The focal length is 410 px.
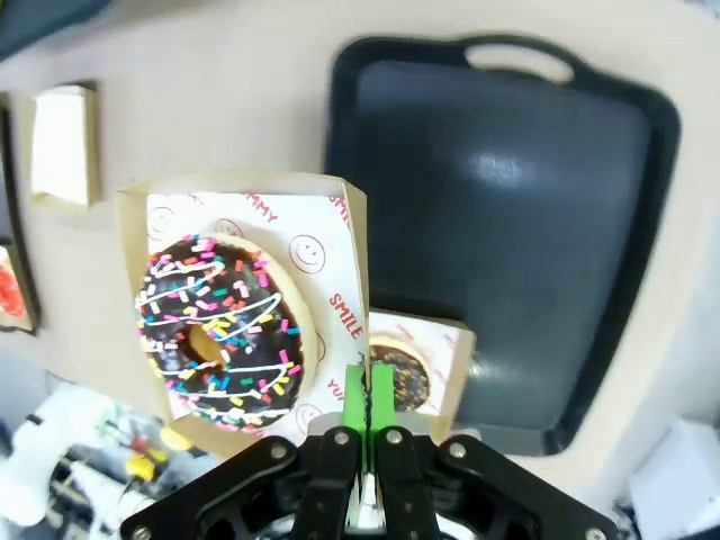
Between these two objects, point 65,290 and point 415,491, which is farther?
point 65,290

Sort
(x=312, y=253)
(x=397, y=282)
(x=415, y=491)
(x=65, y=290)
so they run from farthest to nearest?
(x=65, y=290) → (x=397, y=282) → (x=312, y=253) → (x=415, y=491)

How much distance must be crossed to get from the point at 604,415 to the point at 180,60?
0.585 metres

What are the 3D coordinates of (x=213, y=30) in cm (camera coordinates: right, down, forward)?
(-13.4, -22.5, 30.6)

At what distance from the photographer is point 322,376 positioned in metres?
0.165

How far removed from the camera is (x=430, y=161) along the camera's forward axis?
319 millimetres

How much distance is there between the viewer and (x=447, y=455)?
0.094 m

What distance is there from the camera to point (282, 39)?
0.302m

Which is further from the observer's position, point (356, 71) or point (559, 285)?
point (559, 285)

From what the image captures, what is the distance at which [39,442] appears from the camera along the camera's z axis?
599 millimetres

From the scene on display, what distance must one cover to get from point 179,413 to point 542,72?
13.35 inches

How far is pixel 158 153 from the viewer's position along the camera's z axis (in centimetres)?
36.7

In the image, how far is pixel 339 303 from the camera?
0.154 m

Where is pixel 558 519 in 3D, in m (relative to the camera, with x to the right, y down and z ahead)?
(0.042, 0.050, 0.068)

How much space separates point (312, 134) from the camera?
332 mm

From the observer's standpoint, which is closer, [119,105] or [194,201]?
[194,201]

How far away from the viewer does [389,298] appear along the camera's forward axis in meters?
0.377

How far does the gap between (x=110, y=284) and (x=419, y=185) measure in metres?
0.397

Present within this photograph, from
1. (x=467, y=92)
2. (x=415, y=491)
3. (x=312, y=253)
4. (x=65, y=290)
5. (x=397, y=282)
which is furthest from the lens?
(x=65, y=290)

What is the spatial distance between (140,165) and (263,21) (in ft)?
0.649

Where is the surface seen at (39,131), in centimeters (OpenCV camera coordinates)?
(-40.3, -18.5, 37.4)

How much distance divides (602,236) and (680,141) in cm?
11.1

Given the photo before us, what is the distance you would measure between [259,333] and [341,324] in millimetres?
32
